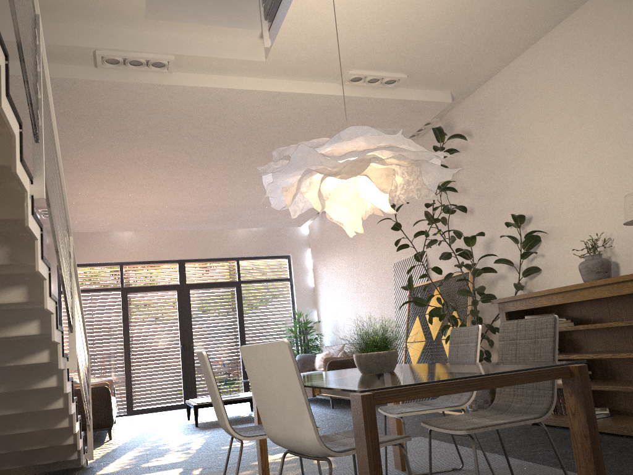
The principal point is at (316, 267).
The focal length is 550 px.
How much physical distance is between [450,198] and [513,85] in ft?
5.16

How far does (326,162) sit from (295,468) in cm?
249

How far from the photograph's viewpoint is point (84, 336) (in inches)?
197

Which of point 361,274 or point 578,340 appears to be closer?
point 578,340

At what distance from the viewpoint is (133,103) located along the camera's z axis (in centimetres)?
537

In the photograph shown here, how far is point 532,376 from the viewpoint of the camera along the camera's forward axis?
2171mm

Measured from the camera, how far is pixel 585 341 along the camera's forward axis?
15.7ft

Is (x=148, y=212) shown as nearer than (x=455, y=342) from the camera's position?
No

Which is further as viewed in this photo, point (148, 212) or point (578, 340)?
point (148, 212)

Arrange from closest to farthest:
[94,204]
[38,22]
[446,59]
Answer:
[38,22]
[446,59]
[94,204]

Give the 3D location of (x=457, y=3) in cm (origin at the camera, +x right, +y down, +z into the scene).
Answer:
(115, -217, 449)

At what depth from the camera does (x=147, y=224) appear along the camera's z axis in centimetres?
1002

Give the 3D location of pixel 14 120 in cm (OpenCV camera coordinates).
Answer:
(-132, -64, 239)

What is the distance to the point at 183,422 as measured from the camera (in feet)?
26.8

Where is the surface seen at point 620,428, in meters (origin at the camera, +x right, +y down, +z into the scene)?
(2.24, 1.19, 4.04)

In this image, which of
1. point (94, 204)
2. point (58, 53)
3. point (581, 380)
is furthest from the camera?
point (94, 204)

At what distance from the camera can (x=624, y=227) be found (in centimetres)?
442

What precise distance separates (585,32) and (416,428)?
3903 millimetres

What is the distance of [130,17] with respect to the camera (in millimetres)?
4559

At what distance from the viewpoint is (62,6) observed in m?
4.34

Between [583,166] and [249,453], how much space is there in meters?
3.91

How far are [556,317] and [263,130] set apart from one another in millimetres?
4495

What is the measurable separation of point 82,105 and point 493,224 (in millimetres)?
4389
